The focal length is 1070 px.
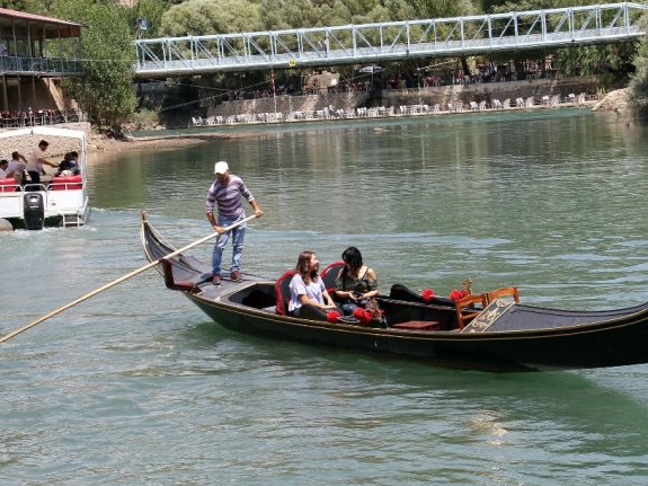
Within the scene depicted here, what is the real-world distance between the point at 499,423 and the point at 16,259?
43.3 ft

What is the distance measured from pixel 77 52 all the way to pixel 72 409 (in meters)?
56.1

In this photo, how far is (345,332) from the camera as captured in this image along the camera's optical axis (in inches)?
477

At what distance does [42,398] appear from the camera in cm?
1197

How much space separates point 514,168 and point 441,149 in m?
11.5

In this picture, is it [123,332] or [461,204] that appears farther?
[461,204]

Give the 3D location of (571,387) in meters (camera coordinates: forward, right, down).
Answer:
(11.24, 2.61, 1.52)

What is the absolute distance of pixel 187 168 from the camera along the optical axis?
4463cm

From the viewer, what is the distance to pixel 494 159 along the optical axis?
39.5 metres

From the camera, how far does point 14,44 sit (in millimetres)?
57161

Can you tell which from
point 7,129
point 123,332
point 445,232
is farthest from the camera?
point 7,129

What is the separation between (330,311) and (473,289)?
13.7 feet

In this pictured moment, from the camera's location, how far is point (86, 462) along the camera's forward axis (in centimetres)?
1006

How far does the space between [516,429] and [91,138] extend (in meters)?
54.1

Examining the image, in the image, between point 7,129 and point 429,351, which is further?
point 7,129

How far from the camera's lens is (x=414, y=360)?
38.6 ft

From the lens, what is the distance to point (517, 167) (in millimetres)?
35397

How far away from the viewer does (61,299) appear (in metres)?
17.2

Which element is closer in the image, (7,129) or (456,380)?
(456,380)

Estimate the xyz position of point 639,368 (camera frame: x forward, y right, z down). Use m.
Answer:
(11.81, 3.50, 1.39)

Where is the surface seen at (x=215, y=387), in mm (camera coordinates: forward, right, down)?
(12077, -1218, 1624)

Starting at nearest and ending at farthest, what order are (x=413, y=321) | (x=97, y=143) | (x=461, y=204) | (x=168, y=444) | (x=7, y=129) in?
1. (x=168, y=444)
2. (x=413, y=321)
3. (x=461, y=204)
4. (x=7, y=129)
5. (x=97, y=143)

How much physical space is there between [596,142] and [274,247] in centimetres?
2502
